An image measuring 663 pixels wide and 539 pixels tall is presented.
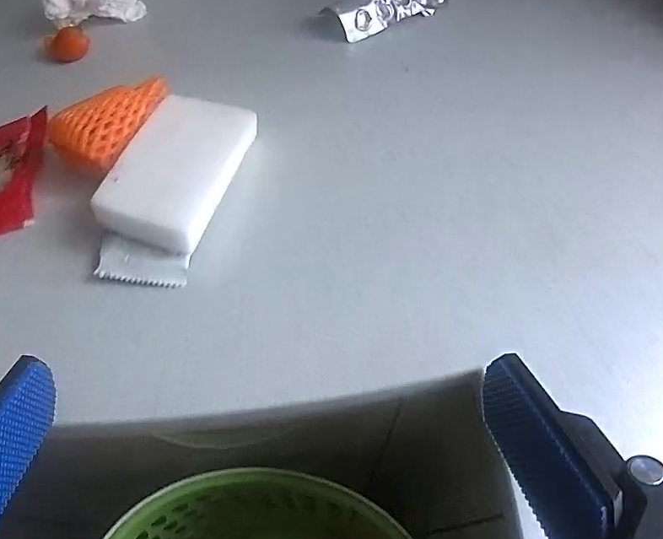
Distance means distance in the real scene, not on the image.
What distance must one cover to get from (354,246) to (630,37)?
332mm

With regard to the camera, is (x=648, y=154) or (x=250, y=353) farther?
(x=648, y=154)

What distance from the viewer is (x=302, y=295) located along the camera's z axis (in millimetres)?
259

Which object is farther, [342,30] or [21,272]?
[342,30]

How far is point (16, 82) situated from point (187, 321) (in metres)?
0.303

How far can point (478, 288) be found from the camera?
25.7cm

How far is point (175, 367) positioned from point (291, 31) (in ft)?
0.915

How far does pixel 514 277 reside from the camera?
0.259 metres

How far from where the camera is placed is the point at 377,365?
239 mm

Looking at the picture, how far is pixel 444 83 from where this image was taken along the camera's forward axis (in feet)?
1.116

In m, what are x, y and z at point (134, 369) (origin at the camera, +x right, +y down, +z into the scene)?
(-0.095, 0.051, 0.240)

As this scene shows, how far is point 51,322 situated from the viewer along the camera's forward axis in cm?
25.3

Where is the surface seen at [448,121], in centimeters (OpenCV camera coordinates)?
(7.7, -9.3, 32.0)

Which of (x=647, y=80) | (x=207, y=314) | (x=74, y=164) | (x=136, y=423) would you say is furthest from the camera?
(x=647, y=80)

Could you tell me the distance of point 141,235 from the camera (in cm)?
25.7

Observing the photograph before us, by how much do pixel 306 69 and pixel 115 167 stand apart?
0.531 ft

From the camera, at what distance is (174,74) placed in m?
0.359

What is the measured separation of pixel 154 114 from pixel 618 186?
0.954ft

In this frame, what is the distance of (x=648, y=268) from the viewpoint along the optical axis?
0.843ft

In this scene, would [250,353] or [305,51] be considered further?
[305,51]

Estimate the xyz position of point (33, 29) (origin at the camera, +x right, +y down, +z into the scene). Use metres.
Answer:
(-0.300, -0.241, 0.423)

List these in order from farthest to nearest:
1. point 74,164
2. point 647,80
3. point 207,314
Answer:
point 647,80 → point 74,164 → point 207,314

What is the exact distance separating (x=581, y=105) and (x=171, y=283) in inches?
11.64
